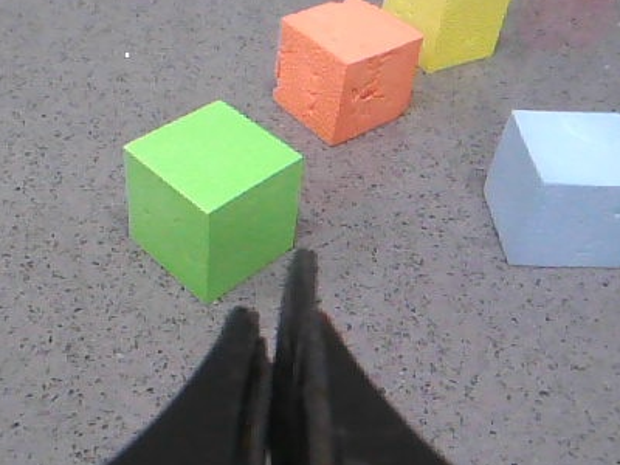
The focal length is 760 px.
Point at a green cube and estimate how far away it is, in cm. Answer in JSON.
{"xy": [214, 183], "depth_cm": 33.3}
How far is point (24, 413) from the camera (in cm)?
31.3
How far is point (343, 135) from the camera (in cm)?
45.5
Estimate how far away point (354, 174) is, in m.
0.439
